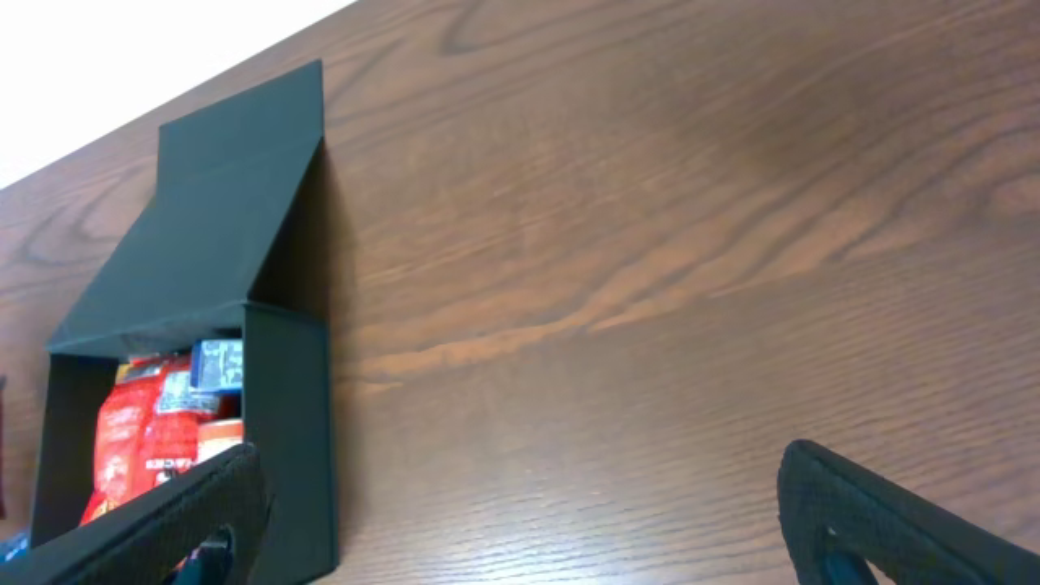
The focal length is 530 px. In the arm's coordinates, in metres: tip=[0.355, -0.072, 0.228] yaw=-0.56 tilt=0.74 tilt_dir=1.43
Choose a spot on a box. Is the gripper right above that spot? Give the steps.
Box: pixel (192, 281)
Going straight down, the gripper lands at: (655, 440)
Offset right in the image ≈ -0.312 m
Offset up in the image ≈ 0.104 m
Image right, in the arm's axes = (cos(yaw), sin(yaw)) = (cos(-0.56), sin(-0.56)) = (0.847, -0.531)
Image up, in the arm's axes = (-sin(yaw), cos(yaw)) = (0.531, 0.847)
Move = offset right × image right + offset up × image up = -0.312 × (0.847, -0.531) + 0.104 × (0.531, 0.847) = (-0.209, 0.254) m
Target = tip + move = (0.355, -0.072) + (-0.209, 0.254) = (0.146, 0.182) m
Length of the move = √((-0.209)² + 0.254²) = 0.329 m
Lined up (within 0.02 m)? 0.329 ≥ 0.02, so no
